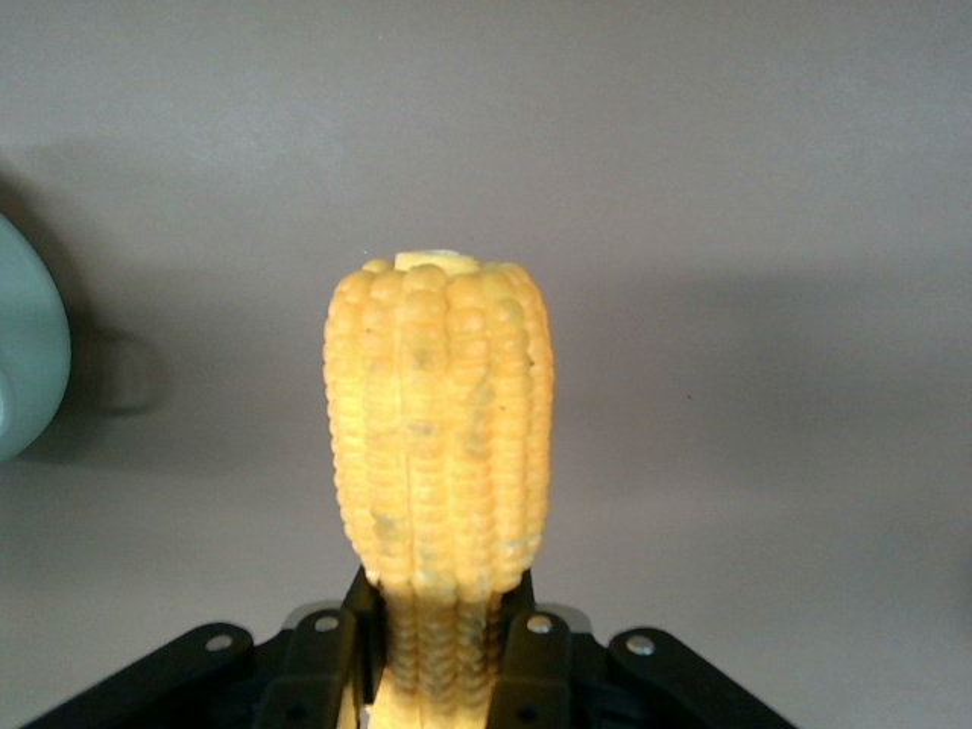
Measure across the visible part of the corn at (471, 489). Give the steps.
Physical size ≈ 4.4 cm
Opposite edges: (337, 489), (545, 489)
Apparent size = 545 − 337 = 208 px
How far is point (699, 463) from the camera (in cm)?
47.9
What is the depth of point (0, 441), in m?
0.406
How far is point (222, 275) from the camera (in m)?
0.456
